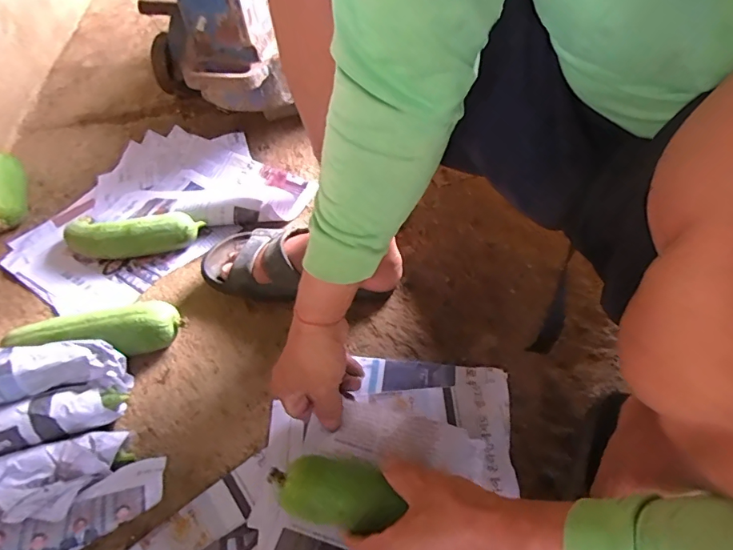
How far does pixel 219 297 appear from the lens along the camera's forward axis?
27.16 inches

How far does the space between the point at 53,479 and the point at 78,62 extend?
1.145 metres

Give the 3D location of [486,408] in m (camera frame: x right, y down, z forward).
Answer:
(0.147, 0.161, 0.540)

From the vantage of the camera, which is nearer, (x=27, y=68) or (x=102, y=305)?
(x=102, y=305)

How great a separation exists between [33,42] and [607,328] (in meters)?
1.425

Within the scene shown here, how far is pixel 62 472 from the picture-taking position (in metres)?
0.495

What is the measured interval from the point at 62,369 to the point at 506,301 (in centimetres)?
55.1

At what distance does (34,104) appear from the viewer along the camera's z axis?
1.099 meters

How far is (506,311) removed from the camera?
646 mm

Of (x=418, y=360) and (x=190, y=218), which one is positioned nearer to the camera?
(x=418, y=360)

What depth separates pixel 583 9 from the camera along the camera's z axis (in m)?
0.229

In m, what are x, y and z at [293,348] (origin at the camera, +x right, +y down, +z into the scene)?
(-0.070, 0.072, 0.459)

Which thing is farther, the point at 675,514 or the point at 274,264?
the point at 274,264

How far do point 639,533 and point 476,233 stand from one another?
0.544 metres

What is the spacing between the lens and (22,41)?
1.133m

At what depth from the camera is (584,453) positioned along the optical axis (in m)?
0.461

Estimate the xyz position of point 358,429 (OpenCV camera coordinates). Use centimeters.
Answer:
(-0.6, 17.0, 50.9)

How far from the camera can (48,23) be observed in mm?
1334

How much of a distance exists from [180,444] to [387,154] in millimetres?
411

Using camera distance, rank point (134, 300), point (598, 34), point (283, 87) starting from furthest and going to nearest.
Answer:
point (283, 87)
point (134, 300)
point (598, 34)

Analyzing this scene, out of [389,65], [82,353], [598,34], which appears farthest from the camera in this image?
[82,353]

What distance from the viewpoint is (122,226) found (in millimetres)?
707

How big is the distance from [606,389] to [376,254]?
0.364m
